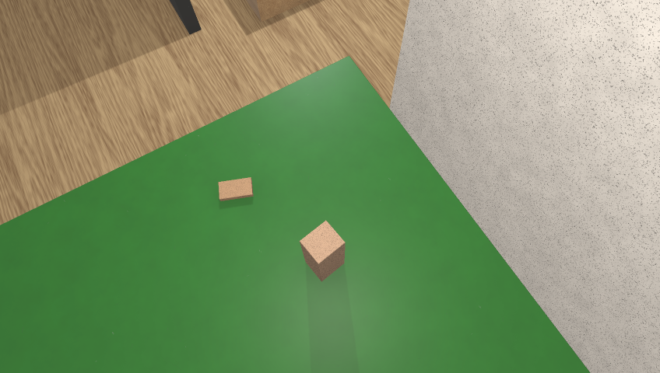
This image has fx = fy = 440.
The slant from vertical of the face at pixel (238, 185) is 90°.
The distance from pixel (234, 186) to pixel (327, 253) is 321 mm.
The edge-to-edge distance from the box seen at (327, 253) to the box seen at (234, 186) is 193 mm.
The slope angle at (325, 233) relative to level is 0°.
